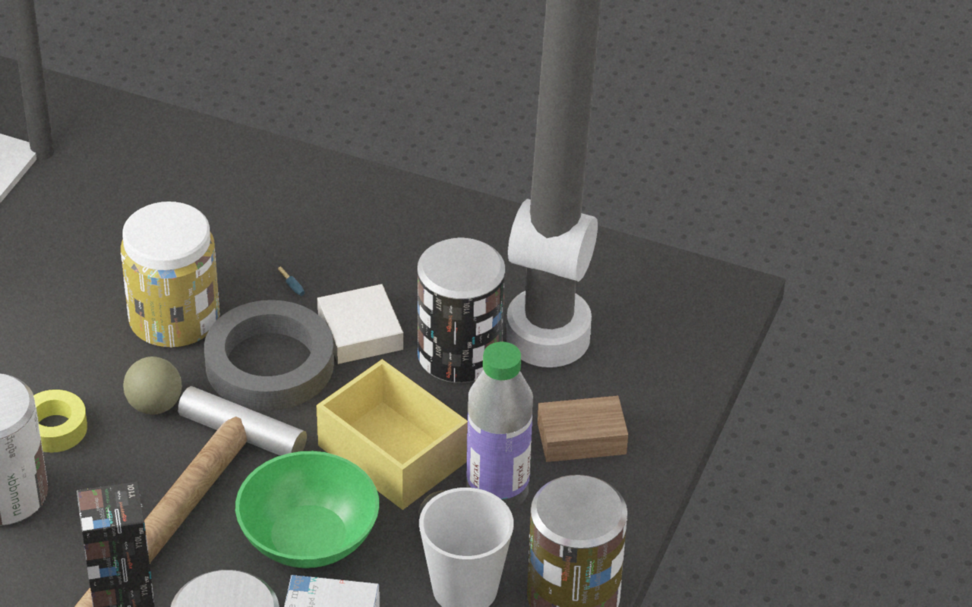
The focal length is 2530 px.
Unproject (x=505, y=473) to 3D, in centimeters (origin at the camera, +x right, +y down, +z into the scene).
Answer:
(1.6, 13.8, 204.9)

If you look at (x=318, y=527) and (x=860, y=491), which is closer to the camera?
(x=318, y=527)

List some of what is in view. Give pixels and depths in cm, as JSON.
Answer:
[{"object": "jar", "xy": [169, 274], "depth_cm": 214.5}, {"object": "hammer", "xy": [212, 460], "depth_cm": 208.3}]

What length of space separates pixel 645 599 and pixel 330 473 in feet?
2.79

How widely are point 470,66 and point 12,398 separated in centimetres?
159.9

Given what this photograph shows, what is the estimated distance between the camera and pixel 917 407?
3062 millimetres

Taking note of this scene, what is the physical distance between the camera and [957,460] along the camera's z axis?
3.00 meters

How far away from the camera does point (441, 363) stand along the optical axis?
216.8cm

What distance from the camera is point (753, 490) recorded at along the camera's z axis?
296.1 cm

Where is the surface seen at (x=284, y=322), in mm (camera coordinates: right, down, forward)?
(-177, 17, 2213)

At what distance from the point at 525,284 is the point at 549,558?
322 mm

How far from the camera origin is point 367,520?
6.696 feet

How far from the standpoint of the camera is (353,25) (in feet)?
11.73

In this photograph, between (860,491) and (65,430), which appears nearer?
(65,430)

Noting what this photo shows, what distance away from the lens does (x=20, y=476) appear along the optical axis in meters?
2.02

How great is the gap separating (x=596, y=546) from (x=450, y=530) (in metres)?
0.14

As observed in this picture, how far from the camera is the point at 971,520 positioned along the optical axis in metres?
2.93

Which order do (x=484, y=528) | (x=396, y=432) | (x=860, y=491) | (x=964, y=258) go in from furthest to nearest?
(x=964, y=258) → (x=860, y=491) → (x=396, y=432) → (x=484, y=528)
